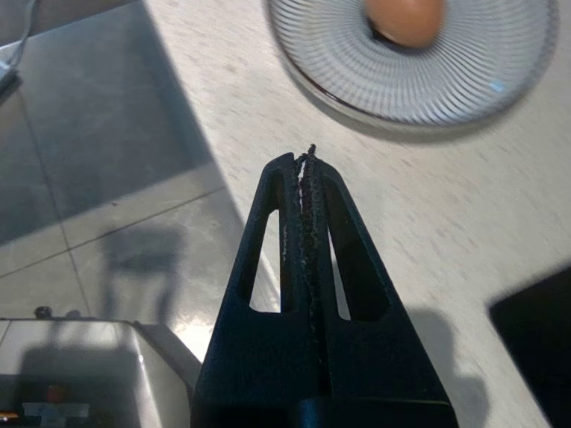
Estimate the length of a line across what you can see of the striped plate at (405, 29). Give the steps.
Actual size ≈ 18.2 cm
Edges: (270, 29), (555, 29)
Size in pixels = 555 − 270 = 285 px
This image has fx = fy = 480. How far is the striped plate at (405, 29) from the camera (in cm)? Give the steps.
Distance = focal length × actual size / size in pixels = 480 × 18.2 / 285 = 30.7 cm
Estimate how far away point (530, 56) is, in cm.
30.0
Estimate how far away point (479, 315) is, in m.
0.261
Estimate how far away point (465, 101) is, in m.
0.290
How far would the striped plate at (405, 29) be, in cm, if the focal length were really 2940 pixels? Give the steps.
Distance = focal length × actual size / size in pixels = 2940 × 18.2 / 285 = 187.7 cm
